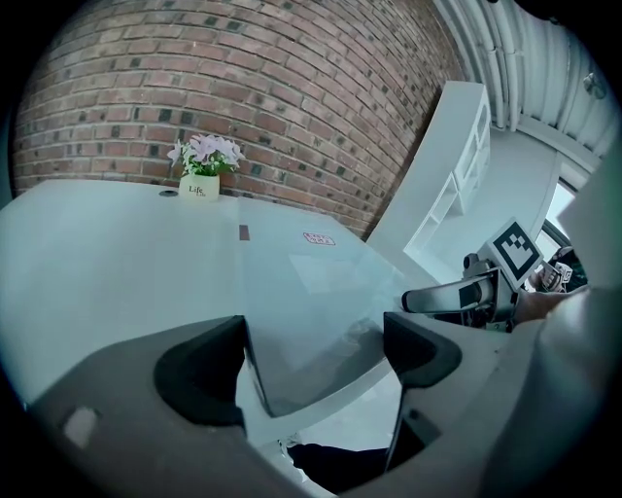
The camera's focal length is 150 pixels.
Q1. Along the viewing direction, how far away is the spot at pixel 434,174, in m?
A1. 0.591 metres

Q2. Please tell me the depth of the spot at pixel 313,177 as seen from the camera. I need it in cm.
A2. 59.6 centimetres

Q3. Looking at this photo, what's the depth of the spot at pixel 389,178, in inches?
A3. 30.8 inches

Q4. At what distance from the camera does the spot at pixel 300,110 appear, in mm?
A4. 409 millimetres

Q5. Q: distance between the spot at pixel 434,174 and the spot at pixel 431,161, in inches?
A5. 3.2 inches

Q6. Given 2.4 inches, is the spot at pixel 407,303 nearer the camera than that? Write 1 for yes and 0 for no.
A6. 0

